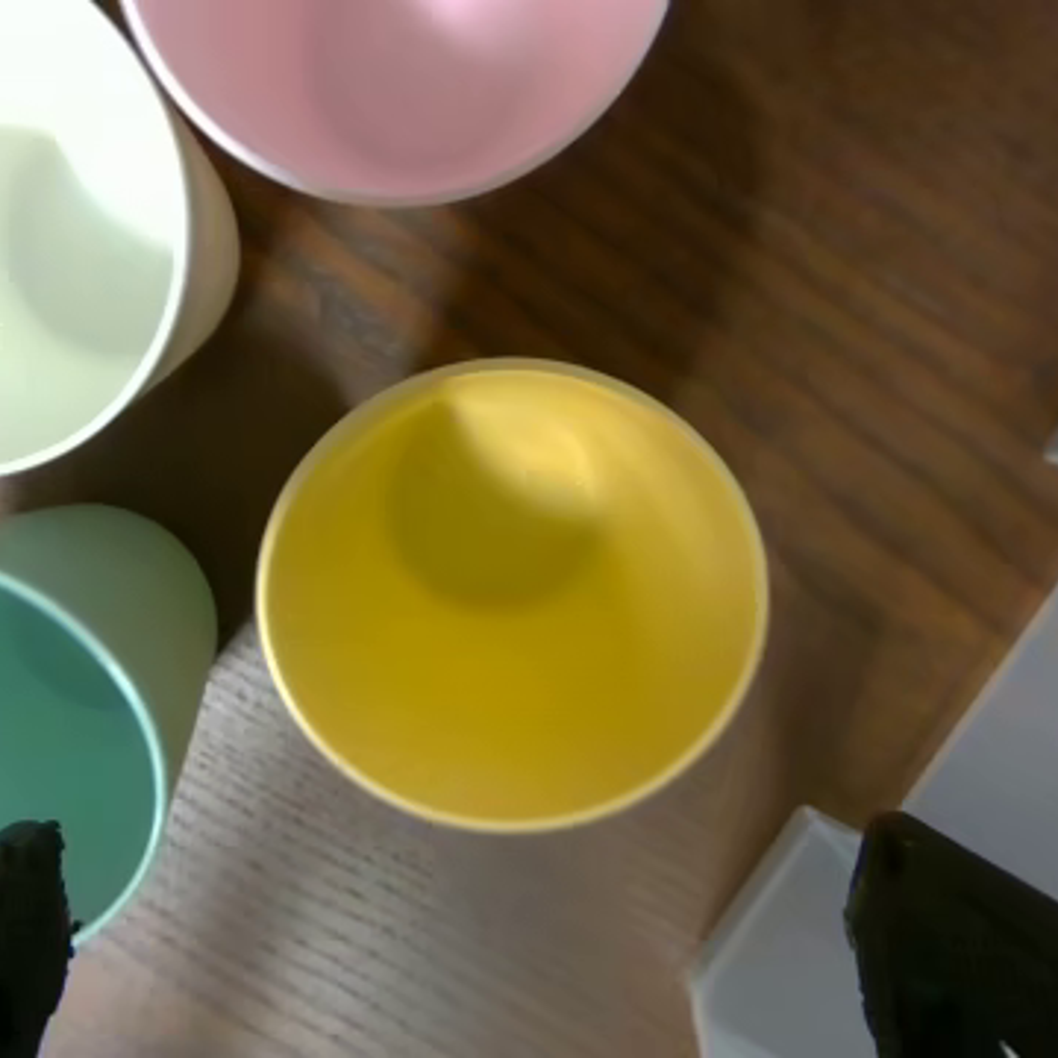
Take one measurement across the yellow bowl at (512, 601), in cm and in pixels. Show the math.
Physical size ≈ 7.6 cm
Edges: (340, 423), (683, 766)
Apparent size = √((683 − 340)² + (766 − 423)²) = 485 px
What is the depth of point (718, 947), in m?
0.251
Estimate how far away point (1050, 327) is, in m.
0.219
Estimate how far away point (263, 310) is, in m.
0.220
